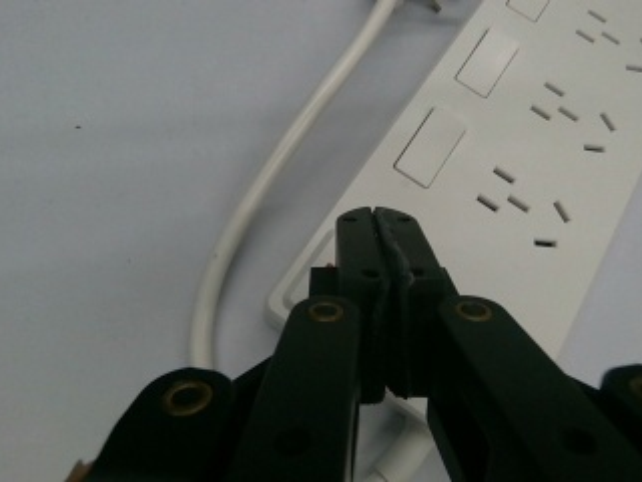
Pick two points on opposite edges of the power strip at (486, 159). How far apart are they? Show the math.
Actual size ~ 8.6 cm
Endpoints: (397, 119), (617, 220)
Size in pixels = sqrt((617 - 397)**2 + (220 - 119)**2) = 242 px
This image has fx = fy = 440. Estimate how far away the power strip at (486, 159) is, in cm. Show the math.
Distance from the camera = focal length * actual size / size in pixels = 440 * 8.6 / 242 = 15.6 cm
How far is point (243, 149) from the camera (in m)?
0.169
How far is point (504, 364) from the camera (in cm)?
6.2
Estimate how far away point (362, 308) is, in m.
0.080
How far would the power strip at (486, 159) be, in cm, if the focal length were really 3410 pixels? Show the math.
Distance from the camera = focal length * actual size / size in pixels = 3410 * 8.6 / 242 = 121.2 cm
